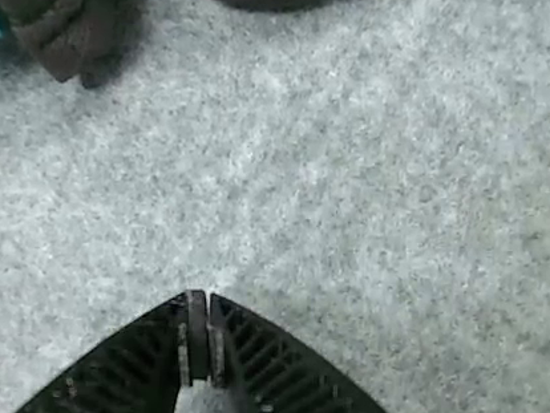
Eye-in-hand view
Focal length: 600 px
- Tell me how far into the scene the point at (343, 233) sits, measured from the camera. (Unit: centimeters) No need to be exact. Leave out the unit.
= 17
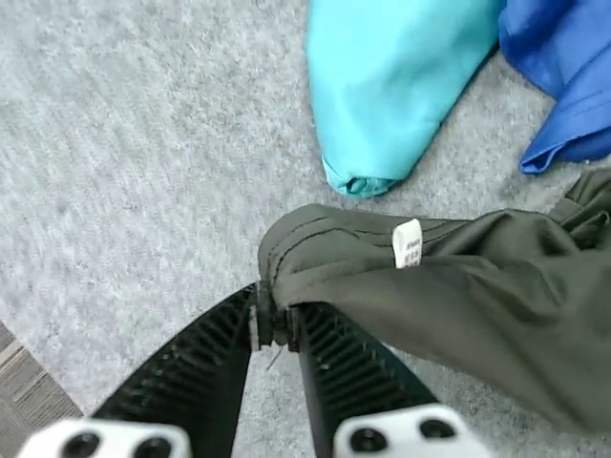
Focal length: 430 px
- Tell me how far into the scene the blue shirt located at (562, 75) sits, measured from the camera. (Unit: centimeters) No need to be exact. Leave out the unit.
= 21
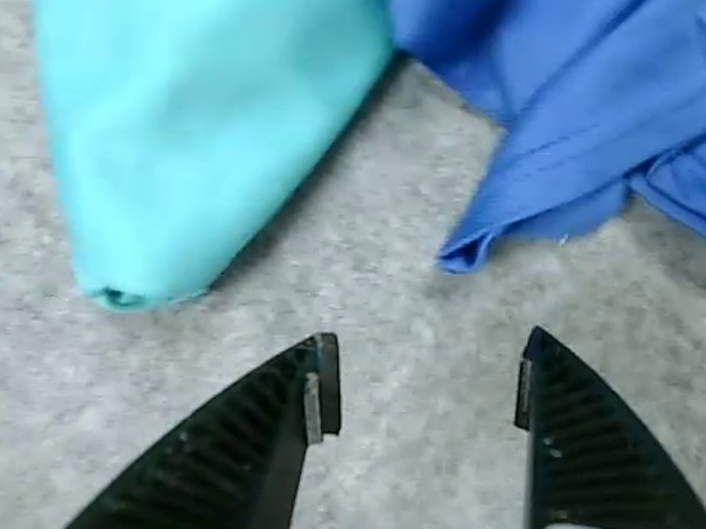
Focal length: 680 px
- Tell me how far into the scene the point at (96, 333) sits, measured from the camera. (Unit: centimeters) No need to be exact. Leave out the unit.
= 22
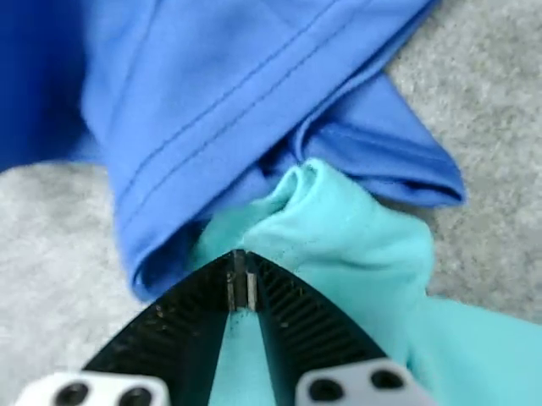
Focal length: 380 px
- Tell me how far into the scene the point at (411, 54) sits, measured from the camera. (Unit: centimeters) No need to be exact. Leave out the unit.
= 12
